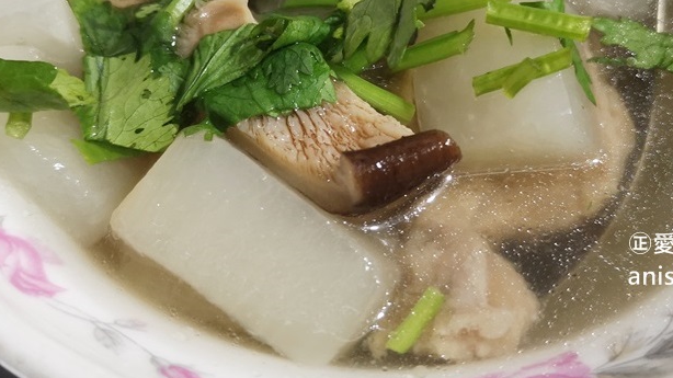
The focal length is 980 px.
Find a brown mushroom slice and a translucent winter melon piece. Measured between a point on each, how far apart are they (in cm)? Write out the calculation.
Brown mushroom slice: at (318, 145), depth ≈ 12.7 cm
Translucent winter melon piece: at (257, 249), depth ≈ 11.7 cm
Gap in the image plane ≈ 1.4 cm
Depth gap = 12.7 − 11.7 = 1.0 cm
Distance = √(gap in the image plane² + depth gap²) = √(1.4² + 1.0²) = 1.7 cm
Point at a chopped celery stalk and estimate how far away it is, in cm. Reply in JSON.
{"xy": [538, 21], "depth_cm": 12.5}
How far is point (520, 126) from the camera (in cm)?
12.8
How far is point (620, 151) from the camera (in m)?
0.137
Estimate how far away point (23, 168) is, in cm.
12.3
